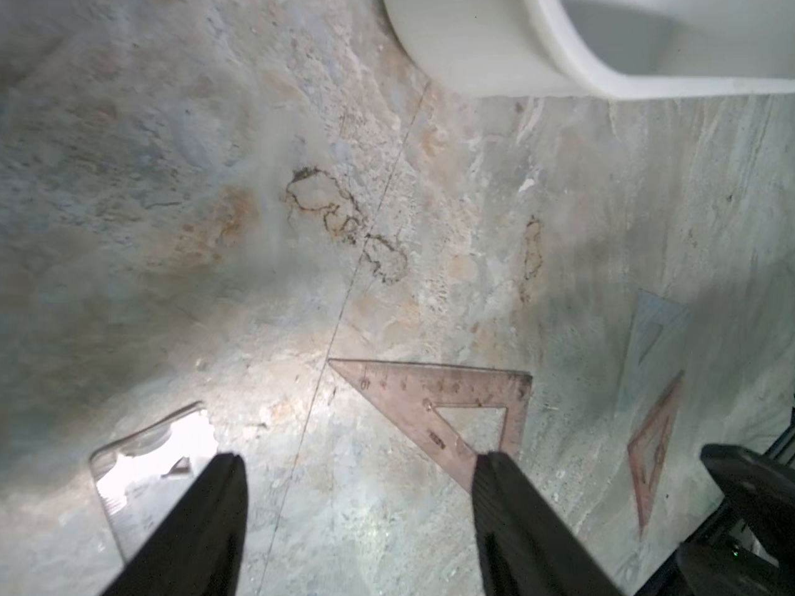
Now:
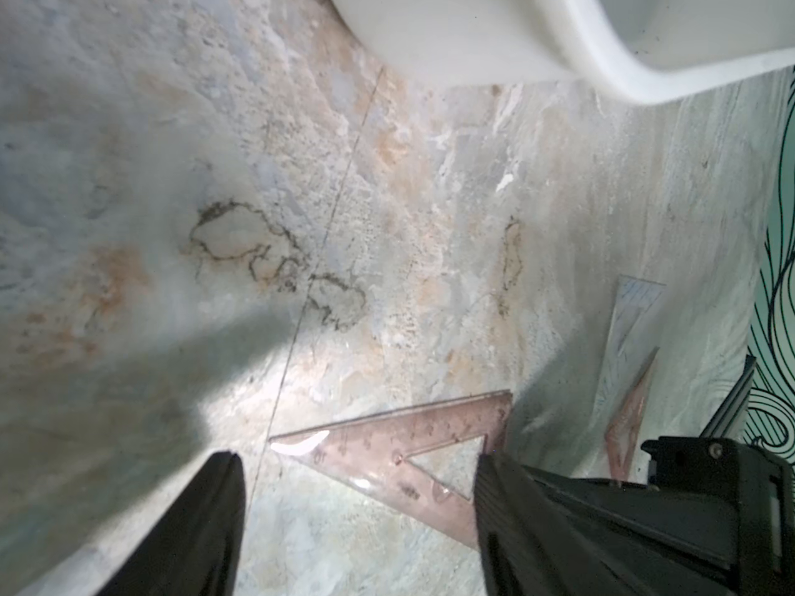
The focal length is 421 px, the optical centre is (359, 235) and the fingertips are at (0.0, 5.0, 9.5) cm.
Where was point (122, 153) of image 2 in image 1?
[250, 124]
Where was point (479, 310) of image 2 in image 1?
[502, 292]
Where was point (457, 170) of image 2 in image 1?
[485, 169]
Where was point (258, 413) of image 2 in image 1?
[321, 336]
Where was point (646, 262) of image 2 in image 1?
[667, 281]
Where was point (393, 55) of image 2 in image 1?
[434, 71]
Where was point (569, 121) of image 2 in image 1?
[585, 141]
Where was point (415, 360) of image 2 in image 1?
[446, 324]
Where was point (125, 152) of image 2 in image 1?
[252, 124]
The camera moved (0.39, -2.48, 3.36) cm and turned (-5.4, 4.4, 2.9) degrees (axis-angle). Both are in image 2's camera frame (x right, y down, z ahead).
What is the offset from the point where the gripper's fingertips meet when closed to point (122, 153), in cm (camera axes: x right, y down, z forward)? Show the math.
Match in image 1: (250, 124)
Lens distortion: small
With the camera's turn undone = (250, 124) rotated by (5.4, -4.4, -2.9) degrees = (204, 84)
Disparity in x = 204 - 122 = 82 px
Pixels from centre = 204 - 359 = -155 px
Depth = (focal length * move right - pixels from centre * move ahead) / disparity = (421 * 0.39 - (-155) * 3.36) / 82 = (164.19 - (-520.8)) / 82 = 684.99 / 82 = 8.4 cm
Right of the camera = (x - centre x) * depth / focal length = (122 - 359) * 8.4 / 421 = -4.7 cm
Down from the camera = (y - centre y) * depth / focal length = (153 - 235) * 8.4 / 421 = -1.6 cm
Offset = (right, down, depth) - fingertips = (-4.7, -1.6, 8.4) - (0.0, 5.0, 9.5) = (-4.7, -6.6, -1.1) cm
Between the fingers? no
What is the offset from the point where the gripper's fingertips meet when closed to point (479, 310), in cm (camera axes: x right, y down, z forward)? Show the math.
Match in image 1: (502, 292)
Lens distortion: small
With the camera's turn undone = (502, 292) rotated by (5.4, -4.4, -2.9) degrees = (467, 245)
Disparity in y = 245 - 310 = -65 px
Pixels from centre = 245 - 235 = 10 px
Depth = (focal length * move down - pixels from centre * move ahead) / disparity = (421 * (-2.48) - 10 * 3.36) / (-65) = (-1044.08 - 33.6) / (-65) = -1077.68 / (-65) = 16.6 cm
Right of the camera = (x - centre x) * depth / focal length = (479 - 359) * 16.6 / 421 = 4.7 cm
Down from the camera = (y - centre y) * depth / focal length = (310 - 235) * 16.6 / 421 = 3.0 cm
Offset = (right, down, depth) - fingertips = (4.7, 3.0, 16.6) - (0.0, 5.0, 9.5) = (4.7, -2.0, 7.1) cm
Between the fingers? no
